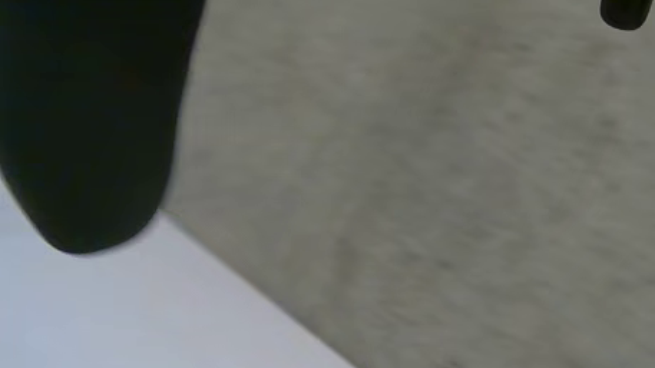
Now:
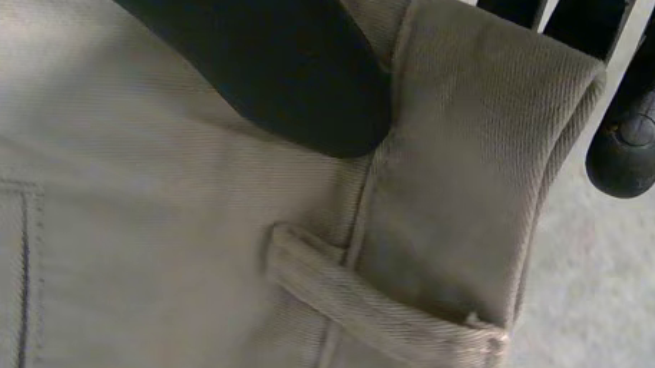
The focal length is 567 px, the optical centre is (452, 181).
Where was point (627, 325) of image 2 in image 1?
[578, 277]
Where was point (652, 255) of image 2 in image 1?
[587, 194]
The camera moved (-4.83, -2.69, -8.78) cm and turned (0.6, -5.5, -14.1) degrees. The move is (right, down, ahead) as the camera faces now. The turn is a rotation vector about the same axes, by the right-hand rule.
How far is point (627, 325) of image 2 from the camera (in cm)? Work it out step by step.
Match in image 1: (578, 277)
Lens distortion: small
Without the rotation = (578, 277) rotated by (-0.6, 5.5, 14.1) degrees = (607, 321)
Disparity in x = 607 - 627 = -20 px
Pixels from centre = 607 - 452 = 155 px
Depth = (focal length * move right - pixels from centre * move ahead) / disparity = (567 * (-4.83) - 155 * (-8.78)) / (-20) = (-2738.61 - (-1360.9)) / (-20) = -1377.71 / (-20) = 68.9 cm
